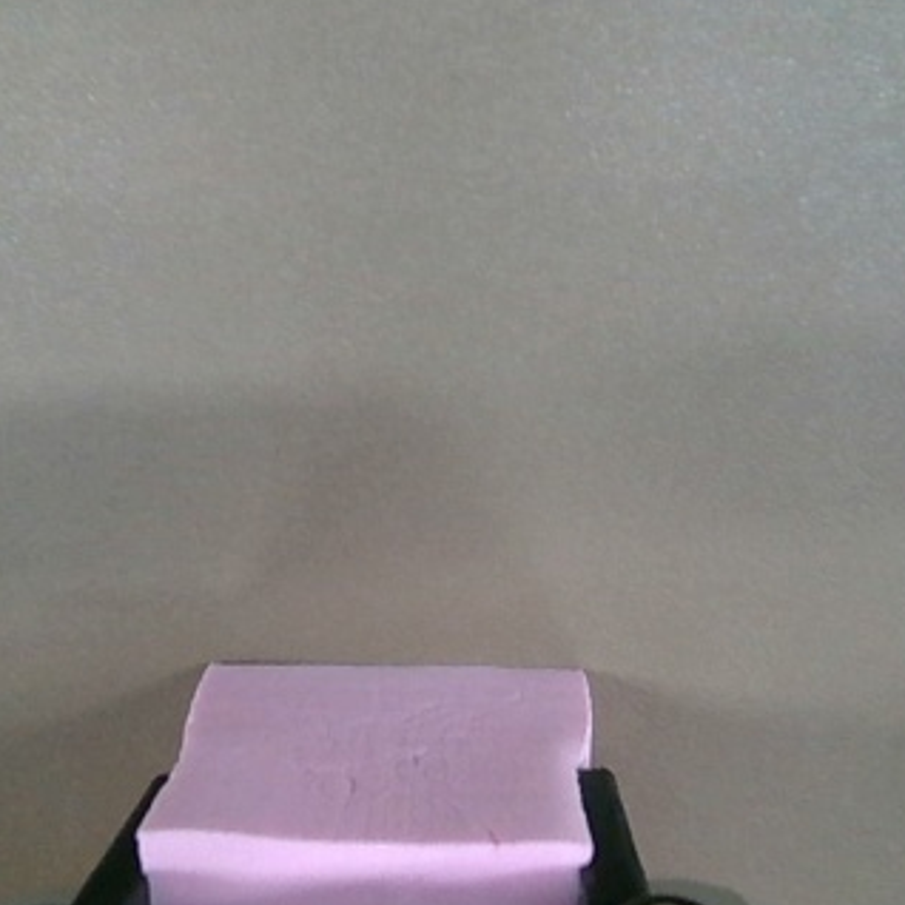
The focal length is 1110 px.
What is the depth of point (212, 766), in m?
0.140
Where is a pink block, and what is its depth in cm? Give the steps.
Position in the image: (362, 843)
Endpoints: (152, 883), (576, 883)
Size in the image = 576 - 152 = 424 px
True size ≈ 4.9 cm
Distance = focal length × true size / size in the image = 1110 × 4.9 / 424 = 12.8 cm
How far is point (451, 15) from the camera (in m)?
0.168
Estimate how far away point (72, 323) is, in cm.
17.4
